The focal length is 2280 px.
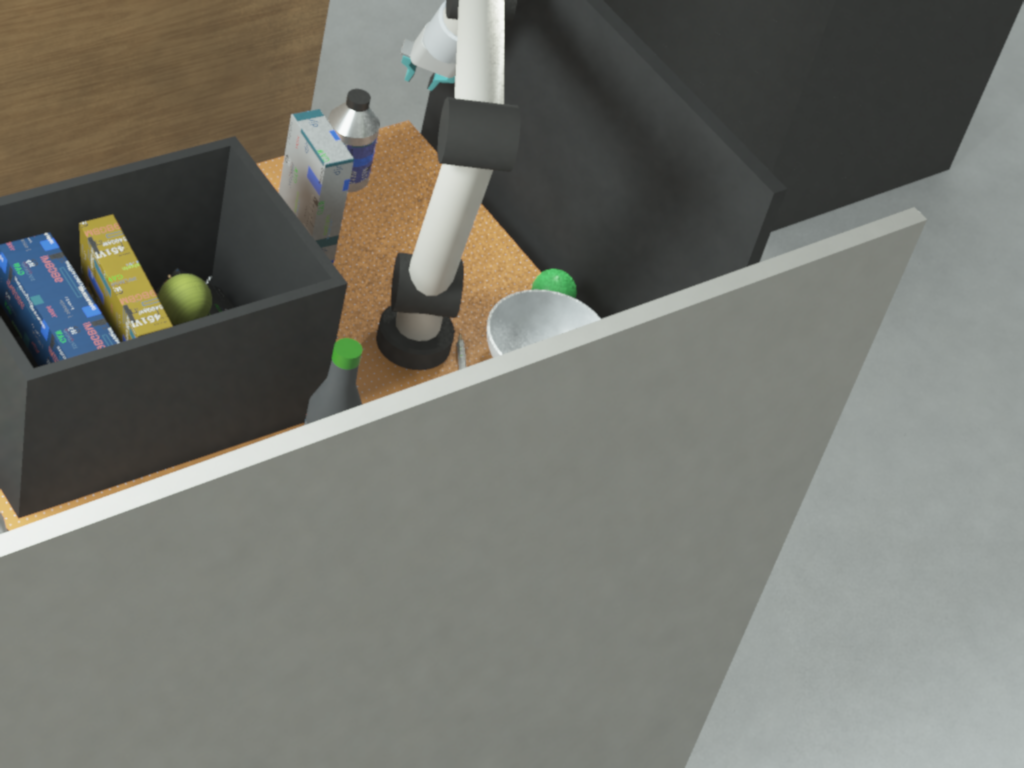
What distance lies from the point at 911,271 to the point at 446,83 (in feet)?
5.169

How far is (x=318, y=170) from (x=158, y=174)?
0.714ft

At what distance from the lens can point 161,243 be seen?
8.763 feet

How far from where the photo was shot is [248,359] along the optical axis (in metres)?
2.496

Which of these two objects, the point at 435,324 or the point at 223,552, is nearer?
the point at 223,552

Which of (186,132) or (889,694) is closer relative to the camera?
(186,132)

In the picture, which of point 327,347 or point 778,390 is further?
point 327,347

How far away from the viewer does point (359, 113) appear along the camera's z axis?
2862 millimetres

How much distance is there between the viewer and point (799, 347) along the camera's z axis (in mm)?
2334

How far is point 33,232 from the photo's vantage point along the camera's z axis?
2.536 m

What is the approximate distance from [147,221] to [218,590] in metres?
0.740

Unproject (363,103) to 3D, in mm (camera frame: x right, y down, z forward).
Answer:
(-186, -351, 2852)

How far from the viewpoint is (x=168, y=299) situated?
2.543 meters

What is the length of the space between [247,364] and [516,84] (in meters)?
0.600

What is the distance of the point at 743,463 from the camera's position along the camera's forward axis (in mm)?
2450

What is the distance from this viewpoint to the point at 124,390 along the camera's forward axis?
241.2 centimetres

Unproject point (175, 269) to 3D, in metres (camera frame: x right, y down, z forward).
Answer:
(-0.402, -0.137, 2.719)
